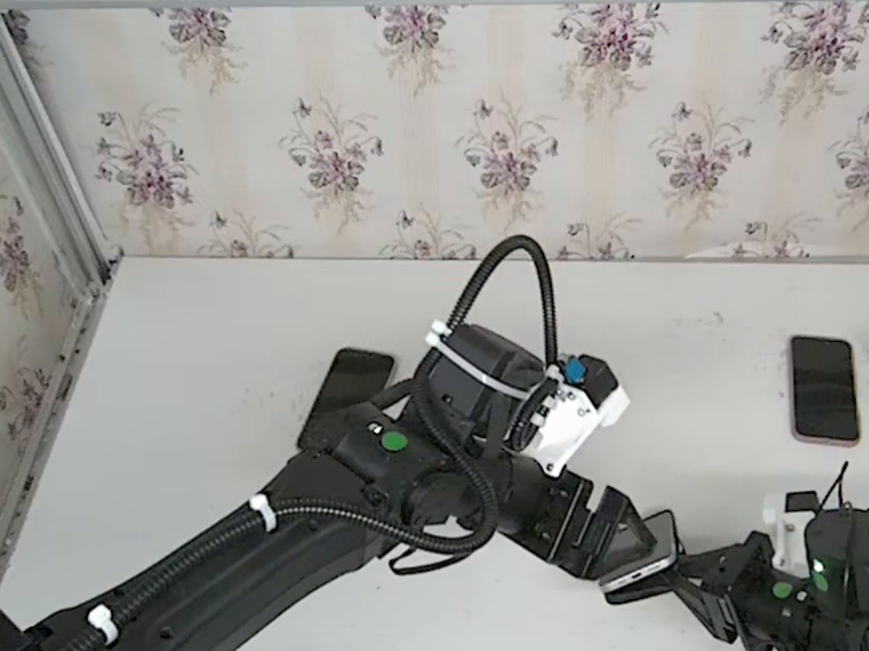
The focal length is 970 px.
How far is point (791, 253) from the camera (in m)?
1.292
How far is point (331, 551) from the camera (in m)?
0.532
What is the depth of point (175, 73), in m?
1.110
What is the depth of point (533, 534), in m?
0.695
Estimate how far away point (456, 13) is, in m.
1.067
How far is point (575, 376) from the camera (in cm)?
71.7
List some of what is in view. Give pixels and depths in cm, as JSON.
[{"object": "dark phone at right", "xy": [819, 368], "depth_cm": 113.7}]
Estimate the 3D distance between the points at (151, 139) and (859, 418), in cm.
88.7
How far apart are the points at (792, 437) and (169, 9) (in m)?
0.827
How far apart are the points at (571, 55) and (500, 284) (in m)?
0.547
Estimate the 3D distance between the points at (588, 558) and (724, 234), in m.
0.691
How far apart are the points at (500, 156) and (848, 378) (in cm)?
49.0
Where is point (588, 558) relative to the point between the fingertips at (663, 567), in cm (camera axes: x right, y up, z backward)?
-7.5, 4.4, 17.2
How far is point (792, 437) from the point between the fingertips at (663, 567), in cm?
29.8
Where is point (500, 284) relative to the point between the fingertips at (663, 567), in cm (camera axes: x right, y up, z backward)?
-13.5, 23.2, 20.3
